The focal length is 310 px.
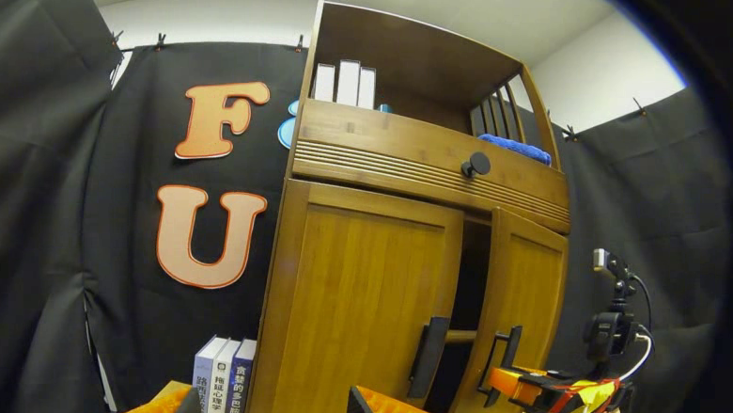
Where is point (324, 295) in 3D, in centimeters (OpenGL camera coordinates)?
(-5.2, -13.3, -37.6)

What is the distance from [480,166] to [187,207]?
2.387ft

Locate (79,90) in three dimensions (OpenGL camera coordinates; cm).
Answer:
(-76.3, 44.1, -50.8)

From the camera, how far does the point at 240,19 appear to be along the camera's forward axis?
3.118 ft

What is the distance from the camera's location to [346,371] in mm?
364

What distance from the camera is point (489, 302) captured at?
39.6cm

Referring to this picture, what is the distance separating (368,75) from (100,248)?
869mm

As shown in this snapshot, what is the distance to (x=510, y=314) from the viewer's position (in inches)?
16.41

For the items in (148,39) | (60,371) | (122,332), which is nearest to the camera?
(60,371)

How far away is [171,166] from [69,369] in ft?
2.511

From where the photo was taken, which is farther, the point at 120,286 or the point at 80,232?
the point at 120,286

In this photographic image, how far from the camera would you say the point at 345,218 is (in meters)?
0.405

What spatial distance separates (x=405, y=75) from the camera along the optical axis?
0.878m

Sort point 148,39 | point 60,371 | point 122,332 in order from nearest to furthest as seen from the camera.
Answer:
1. point 60,371
2. point 122,332
3. point 148,39

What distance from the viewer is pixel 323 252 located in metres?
0.387

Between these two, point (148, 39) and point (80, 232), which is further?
point (148, 39)

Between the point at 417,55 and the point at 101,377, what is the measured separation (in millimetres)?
1501

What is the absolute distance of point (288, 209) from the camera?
1.256ft

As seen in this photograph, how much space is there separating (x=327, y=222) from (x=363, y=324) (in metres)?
0.166

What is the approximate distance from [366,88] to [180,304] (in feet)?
2.618

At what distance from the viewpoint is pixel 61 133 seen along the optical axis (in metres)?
0.457

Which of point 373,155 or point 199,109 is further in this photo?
point 199,109

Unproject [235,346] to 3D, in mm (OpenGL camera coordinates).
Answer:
(-258, -330, -514)
